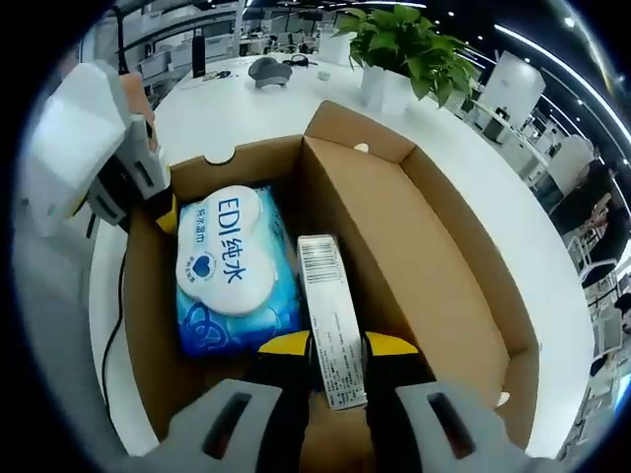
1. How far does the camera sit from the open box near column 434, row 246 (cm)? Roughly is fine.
About 16 centimeters
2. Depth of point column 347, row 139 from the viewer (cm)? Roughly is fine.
About 19 centimeters
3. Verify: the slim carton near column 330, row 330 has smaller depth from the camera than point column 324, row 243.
Yep
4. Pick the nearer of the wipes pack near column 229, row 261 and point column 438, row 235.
The wipes pack near column 229, row 261
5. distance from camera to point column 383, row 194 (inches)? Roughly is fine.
About 7 inches
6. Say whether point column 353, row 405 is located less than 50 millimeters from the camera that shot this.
Nope
